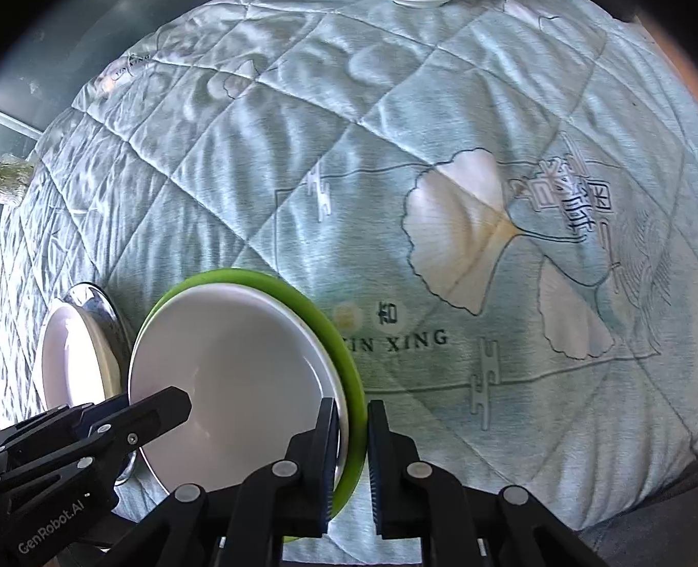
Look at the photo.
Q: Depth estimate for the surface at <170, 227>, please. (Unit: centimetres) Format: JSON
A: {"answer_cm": 19.9}
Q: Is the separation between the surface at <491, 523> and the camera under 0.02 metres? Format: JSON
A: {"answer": false}
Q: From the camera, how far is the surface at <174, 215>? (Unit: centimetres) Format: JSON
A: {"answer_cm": 20.0}
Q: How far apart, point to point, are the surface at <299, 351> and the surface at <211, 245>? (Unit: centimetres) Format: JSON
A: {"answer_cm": 10.1}
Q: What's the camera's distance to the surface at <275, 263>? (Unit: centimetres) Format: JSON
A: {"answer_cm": 17.5}
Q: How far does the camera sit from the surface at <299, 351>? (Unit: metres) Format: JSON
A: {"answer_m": 0.134}
